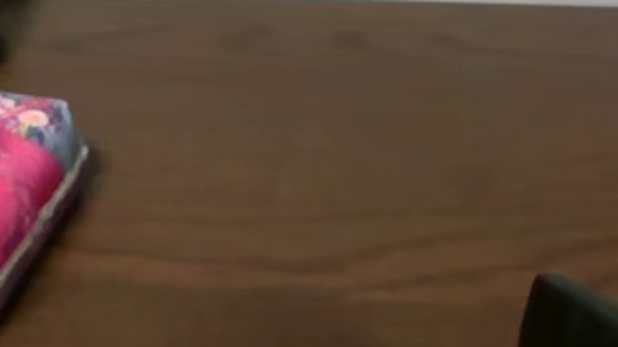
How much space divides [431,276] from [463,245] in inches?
1.22

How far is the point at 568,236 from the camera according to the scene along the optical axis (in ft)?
1.270

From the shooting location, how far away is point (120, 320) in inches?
11.90

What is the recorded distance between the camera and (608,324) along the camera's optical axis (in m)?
0.087

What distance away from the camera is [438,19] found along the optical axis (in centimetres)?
58.4

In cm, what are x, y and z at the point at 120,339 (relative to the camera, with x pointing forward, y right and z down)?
(29.4, -8.2, 7.2)

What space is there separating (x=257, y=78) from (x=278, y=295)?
198 mm

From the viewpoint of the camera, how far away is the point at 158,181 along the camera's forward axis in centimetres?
38.1

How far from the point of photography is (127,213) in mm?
357

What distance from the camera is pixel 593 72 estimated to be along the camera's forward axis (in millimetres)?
536

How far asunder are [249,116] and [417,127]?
106 mm

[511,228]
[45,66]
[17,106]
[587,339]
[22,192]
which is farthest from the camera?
[45,66]

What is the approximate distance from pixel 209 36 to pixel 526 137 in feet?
0.769

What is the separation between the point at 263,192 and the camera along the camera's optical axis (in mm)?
386

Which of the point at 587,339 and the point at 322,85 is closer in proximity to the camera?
the point at 587,339

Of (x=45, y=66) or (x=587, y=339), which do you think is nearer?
(x=587, y=339)

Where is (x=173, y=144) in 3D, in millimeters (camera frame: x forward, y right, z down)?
(410, -82, -18)

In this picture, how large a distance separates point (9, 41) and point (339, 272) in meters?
0.320

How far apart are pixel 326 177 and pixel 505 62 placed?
0.206 metres

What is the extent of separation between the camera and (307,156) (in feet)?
1.363

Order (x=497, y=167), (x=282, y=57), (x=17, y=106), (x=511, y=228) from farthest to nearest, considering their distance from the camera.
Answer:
(x=282, y=57) → (x=497, y=167) → (x=511, y=228) → (x=17, y=106)

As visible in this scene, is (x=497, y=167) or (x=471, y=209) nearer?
(x=471, y=209)

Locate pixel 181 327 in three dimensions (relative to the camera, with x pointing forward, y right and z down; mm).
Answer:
(304, -57, 68)
